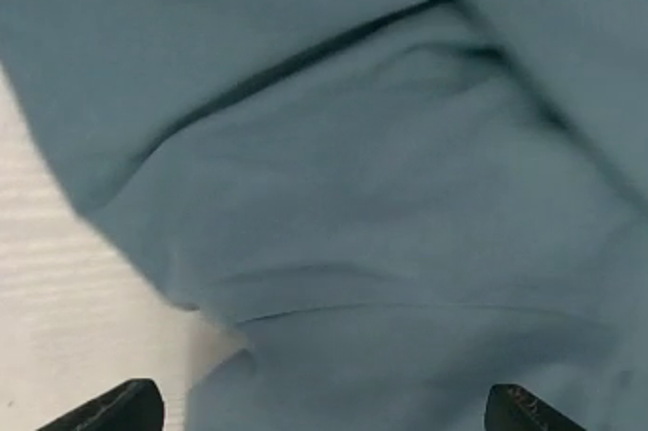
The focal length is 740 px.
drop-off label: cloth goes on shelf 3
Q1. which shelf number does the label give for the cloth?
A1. shelf 3

Q2. Tell me how much farther the gripper must advance to line up with the point at <509, 209>.
A2. 12.5 centimetres

Q3. left or right for the point at <509, 209>
A3. Right

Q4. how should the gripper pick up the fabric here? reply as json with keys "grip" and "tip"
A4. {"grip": "gentle pinch on a fold or edge", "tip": "lift slowly so it doesn't slip or bunch up"}

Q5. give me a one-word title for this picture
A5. folds

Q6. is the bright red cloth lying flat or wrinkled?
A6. it's blue-grey, not red, and it's wrinkled

